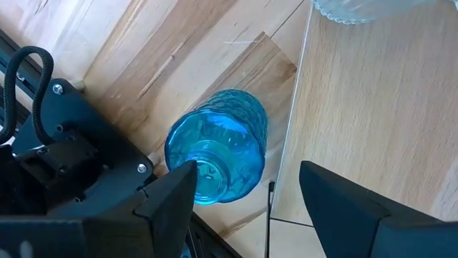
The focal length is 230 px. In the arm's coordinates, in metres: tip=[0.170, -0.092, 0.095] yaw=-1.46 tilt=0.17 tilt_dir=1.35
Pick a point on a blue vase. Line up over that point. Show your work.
Blue vase: pixel (217, 155)
Where the gripper would land: (254, 155)
Offset right in the image ≈ -0.019 m
Offset up in the image ≈ 0.004 m
Image right, in the arm's axes = (cos(yaw), sin(yaw)) = (cos(-1.46), sin(-1.46)) = (0.111, -0.994)
Image up, in the arm's axes = (-sin(yaw), cos(yaw)) = (0.994, 0.111)
Move = offset right · image right + offset up · image up = -0.019 · (0.111, -0.994) + 0.004 · (0.994, 0.111) = (0.002, 0.019) m
Target = tip + move = (0.170, -0.092) + (0.002, 0.019) = (0.172, -0.073) m
Distance to move = √(0.002² + 0.019²) = 0.019 m
Lined up already (within 0.02 m)? 0.019 < 0.02, so yes
